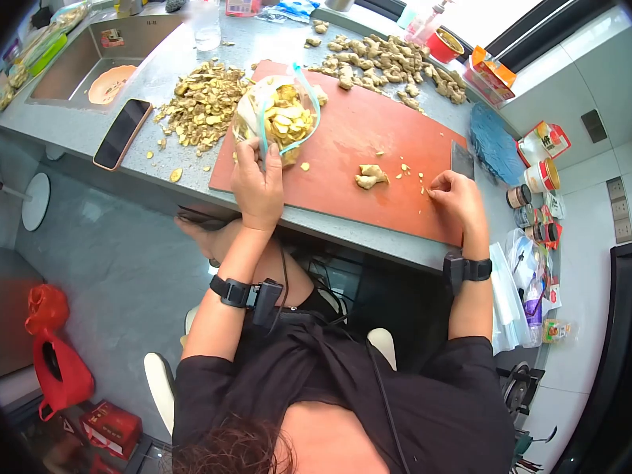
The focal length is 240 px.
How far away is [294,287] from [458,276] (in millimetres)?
340

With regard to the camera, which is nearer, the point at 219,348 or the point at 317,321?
the point at 219,348

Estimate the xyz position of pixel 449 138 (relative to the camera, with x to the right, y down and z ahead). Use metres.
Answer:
(0.325, -0.239, 0.491)

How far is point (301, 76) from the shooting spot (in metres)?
0.303

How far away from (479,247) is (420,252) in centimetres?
12.3

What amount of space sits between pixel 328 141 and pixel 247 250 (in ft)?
0.769

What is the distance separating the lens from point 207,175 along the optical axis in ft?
1.163

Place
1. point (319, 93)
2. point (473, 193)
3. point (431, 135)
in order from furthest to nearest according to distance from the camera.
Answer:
1. point (431, 135)
2. point (319, 93)
3. point (473, 193)

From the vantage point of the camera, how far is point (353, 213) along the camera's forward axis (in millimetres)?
394

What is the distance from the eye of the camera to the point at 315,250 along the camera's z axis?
118.0 cm

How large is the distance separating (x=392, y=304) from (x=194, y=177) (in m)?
0.980

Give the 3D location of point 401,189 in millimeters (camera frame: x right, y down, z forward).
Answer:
(159, -89, 425)

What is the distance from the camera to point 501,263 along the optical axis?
44.8cm

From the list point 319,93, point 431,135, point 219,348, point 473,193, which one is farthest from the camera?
point 431,135

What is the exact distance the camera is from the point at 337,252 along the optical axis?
115.1cm

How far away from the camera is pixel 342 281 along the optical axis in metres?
1.275

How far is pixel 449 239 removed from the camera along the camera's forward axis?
44.1 centimetres

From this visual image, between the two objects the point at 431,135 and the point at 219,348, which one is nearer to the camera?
the point at 219,348

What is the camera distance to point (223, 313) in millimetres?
302

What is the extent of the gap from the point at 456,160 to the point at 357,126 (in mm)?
261

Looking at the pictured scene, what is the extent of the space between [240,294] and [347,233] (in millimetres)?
196

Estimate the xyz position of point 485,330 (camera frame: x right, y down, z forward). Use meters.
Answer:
(0.288, 0.163, 0.317)

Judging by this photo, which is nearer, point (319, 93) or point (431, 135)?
point (319, 93)
